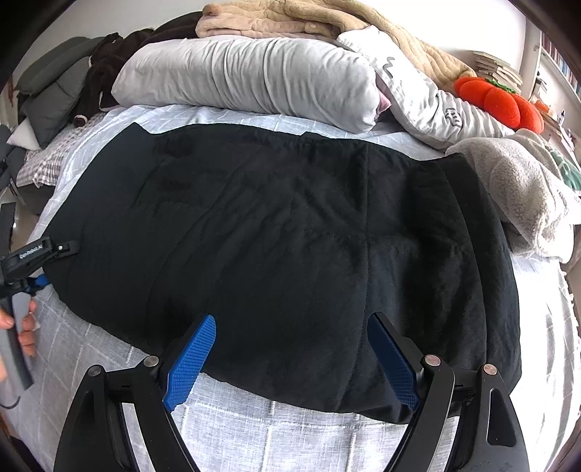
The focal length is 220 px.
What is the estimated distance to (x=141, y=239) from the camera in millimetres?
182

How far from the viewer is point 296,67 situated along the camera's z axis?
30.1 cm

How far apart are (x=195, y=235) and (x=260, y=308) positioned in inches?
3.46

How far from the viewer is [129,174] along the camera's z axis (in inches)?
8.82

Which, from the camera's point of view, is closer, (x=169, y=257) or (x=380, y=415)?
(x=380, y=415)

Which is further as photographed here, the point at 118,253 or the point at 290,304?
the point at 118,253

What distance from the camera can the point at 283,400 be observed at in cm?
12.1

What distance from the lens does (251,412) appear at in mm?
147

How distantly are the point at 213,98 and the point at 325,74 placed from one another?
269 mm

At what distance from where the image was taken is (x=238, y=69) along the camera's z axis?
33.2 centimetres

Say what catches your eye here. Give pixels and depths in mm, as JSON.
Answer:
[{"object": "large black garment", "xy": [283, 236], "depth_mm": 179}, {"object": "grey rolled duvet", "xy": [246, 79], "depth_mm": 345}, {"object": "light grey checked sheet", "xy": [254, 436], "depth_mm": 134}]

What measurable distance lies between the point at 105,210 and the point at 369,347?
0.296 m

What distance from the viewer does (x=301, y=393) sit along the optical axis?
11.9 cm

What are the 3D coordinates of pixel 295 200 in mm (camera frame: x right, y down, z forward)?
(4, -46, 199)

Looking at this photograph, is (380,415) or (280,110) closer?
(380,415)

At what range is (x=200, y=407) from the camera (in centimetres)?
14.2

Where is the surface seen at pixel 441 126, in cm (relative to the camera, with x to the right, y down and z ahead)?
(36.8, -30.7, 38.7)

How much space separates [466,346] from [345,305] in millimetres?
96
